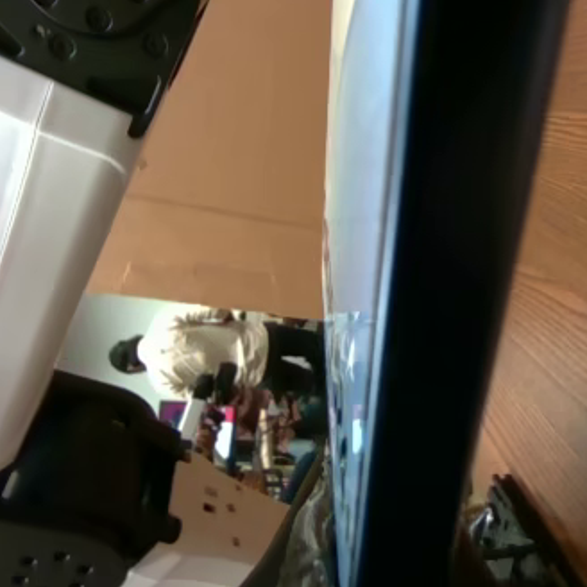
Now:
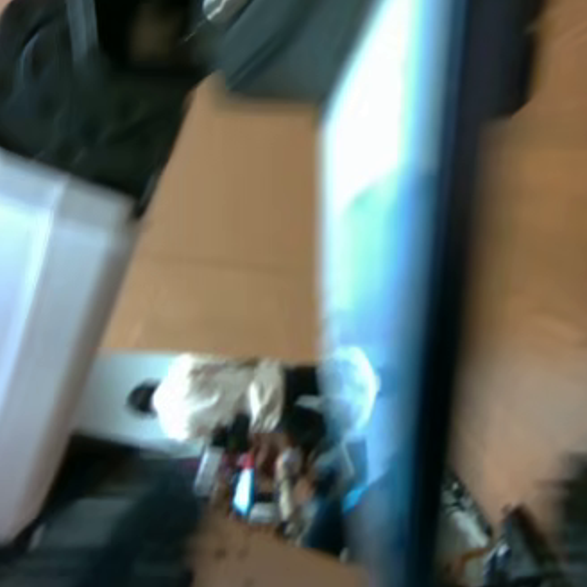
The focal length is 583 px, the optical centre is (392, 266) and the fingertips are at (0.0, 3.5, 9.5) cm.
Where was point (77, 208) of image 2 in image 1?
[66, 120]
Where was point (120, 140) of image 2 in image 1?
[122, 38]
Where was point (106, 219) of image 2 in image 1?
[100, 135]
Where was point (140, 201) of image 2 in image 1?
[141, 117]
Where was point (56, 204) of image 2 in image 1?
[41, 113]
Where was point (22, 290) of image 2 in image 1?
[2, 208]
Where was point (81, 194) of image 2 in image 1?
[70, 104]
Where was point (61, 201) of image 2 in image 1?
[47, 110]
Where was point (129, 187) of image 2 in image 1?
[128, 101]
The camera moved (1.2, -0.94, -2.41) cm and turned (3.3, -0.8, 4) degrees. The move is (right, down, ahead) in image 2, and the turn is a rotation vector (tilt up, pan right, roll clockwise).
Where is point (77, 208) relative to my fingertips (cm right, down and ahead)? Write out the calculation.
Match in image 1: (66, 120)
Lens distortion: small
With the camera's turn undone = (66, 120) rotated by (-3.3, 0.8, -4) degrees = (72, 178)
Disparity in y = 178 − 208 = -30 px
Pixels from centre = 178 − 266 = -88 px
Depth = (focal length × move down − pixels from centre × move ahead) ÷ disparity = (583 × (-0.94) − (-88) × (-2.41)) ÷ (-30) = (-548.02 − 212.08) ÷ (-30) = -760.1 ÷ (-30) = 25.3 cm
Right of the camera = (x − centre x) × depth ÷ focal length = (77 − 392) × 25.3 ÷ 583 = -13.7 cm
Down from the camera = (y − centre y) × depth ÷ focal length = (208 − 266) × 25.3 ÷ 583 = -2.5 cm
Offset = (right, down, depth) − fingertips = (-13.7, -2.5, 25.3) − (0.0, 3.5, 9.5) = (-13.7, -6.0, 15.8) cm
Between the fingers? no
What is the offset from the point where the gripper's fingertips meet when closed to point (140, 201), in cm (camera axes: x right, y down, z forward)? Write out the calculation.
Match in image 1: (141, 117)
Lens distortion: small
With the camera's turn undone = (141, 117) rotated by (-3.3, 0.8, -4) degrees = (145, 170)
Disparity in y = 170 − 201 = -31 px
Pixels from centre = 170 − 266 = -96 px
Depth = (focal length × move down − pixels from centre × move ahead) ÷ disparity = (583 × (-0.94) − (-96) × (-2.41)) ÷ (-31) = (-548.02 − 231.36) ÷ (-31) = -779.38 ÷ (-31) = 25.1 cm
Right of the camera = (x − centre x) × depth ÷ focal length = (140 − 392) × 25.1 ÷ 583 = -10.8 cm
Down from the camera = (y − centre y) × depth ÷ focal length = (201 − 266) × 25.1 ÷ 583 = -2.8 cm
Offset = (right, down, depth) − fingertips = (-10.8, -2.8, 25.1) − (0.0, 3.5, 9.5) = (-10.8, -6.3, 15.6) cm
Between the fingers? no
